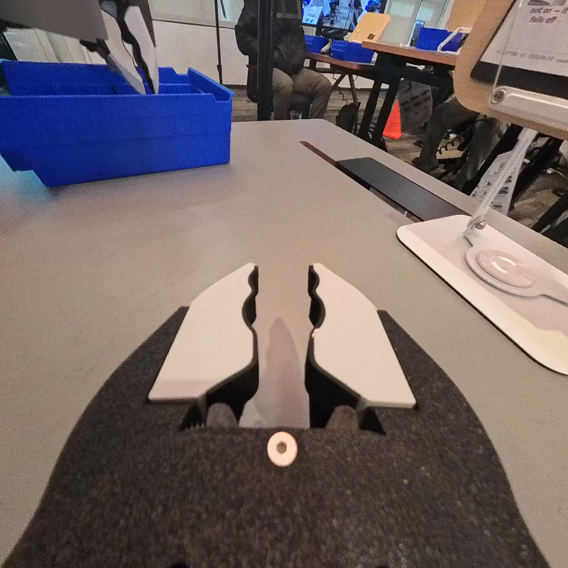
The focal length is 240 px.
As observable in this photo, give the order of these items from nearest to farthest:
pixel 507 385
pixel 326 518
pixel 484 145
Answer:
1. pixel 326 518
2. pixel 507 385
3. pixel 484 145

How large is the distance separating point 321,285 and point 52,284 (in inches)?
10.16

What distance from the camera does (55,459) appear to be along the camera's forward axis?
14.0 cm

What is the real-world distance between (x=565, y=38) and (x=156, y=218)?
41.5 centimetres

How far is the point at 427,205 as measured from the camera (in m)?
0.398

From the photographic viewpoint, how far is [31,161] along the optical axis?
0.960ft

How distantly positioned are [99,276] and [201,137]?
26.8 cm

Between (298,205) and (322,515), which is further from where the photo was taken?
(298,205)

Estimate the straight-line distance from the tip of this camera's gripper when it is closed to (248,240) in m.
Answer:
0.162

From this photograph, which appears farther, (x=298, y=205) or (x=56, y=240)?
(x=298, y=205)

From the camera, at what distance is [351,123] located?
7.582 feet

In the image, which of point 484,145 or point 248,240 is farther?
point 484,145

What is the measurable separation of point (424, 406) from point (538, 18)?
33.5 centimetres

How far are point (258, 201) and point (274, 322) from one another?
0.213 m

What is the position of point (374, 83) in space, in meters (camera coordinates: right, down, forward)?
(0.789, -1.735, 2.066)

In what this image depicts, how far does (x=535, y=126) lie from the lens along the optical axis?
0.207 metres

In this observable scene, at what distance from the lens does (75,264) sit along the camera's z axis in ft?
0.788

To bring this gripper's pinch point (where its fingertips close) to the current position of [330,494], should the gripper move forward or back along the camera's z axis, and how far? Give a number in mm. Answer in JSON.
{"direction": "back", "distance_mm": 100}

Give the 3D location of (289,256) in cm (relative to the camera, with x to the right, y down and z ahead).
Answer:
(0.6, -3.2, 27.9)

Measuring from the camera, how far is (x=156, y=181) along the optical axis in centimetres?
36.6

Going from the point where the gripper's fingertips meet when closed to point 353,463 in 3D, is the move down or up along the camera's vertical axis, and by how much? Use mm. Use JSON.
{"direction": "down", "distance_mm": 45}

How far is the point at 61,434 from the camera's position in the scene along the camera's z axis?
148mm

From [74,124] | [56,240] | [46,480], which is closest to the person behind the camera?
[46,480]

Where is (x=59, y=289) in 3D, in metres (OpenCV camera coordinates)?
(-0.205, 0.005, 0.218)

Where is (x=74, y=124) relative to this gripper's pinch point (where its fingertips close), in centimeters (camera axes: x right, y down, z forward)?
(-25.3, -18.4, 14.4)

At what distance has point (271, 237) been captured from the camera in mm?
300

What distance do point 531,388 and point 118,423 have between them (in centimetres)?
28.8
